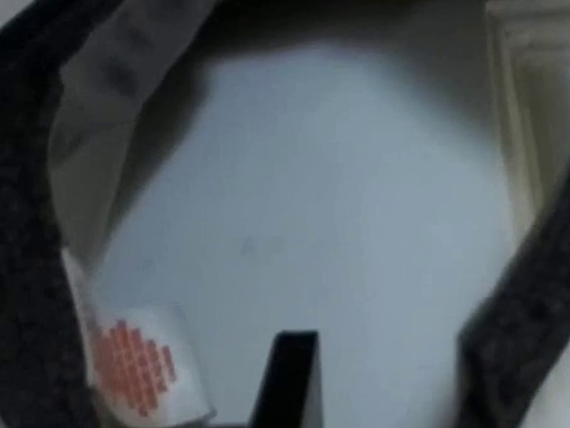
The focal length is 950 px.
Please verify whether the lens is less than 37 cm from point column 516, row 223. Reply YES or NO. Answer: YES.
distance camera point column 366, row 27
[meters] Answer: 0.302 m.
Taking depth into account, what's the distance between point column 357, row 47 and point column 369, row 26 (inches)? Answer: 0.3 in.
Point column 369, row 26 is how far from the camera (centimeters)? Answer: 30.2 cm.
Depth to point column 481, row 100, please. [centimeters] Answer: 28.4 cm.
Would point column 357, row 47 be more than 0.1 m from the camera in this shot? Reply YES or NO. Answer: YES.
